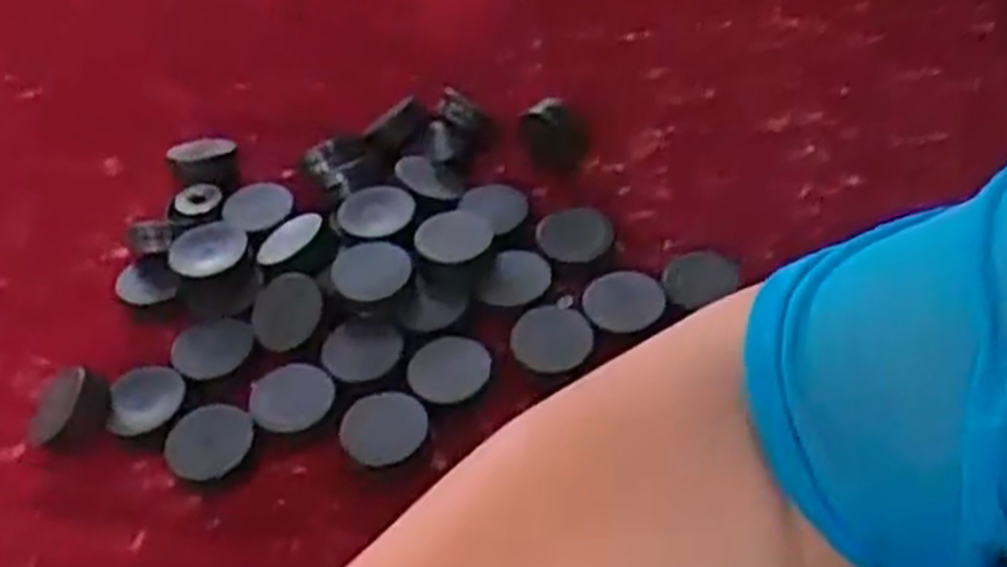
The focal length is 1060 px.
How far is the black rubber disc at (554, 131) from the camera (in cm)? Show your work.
Endpoints: (554, 97), (554, 172)
Physical span ≈ 3.5 cm
Span in the image = 172 - 97 = 75 px
Depth = focal length × physical span / span in the image = 1060 × 3.5 / 75 = 49.5 cm
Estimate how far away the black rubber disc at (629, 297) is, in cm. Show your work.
Endpoints: (581, 301), (666, 301)
Physical span ≈ 3.4 cm
Span in the image = 666 - 581 = 85 px
Depth = focal length × physical span / span in the image = 1060 × 3.4 / 85 = 42.4 cm
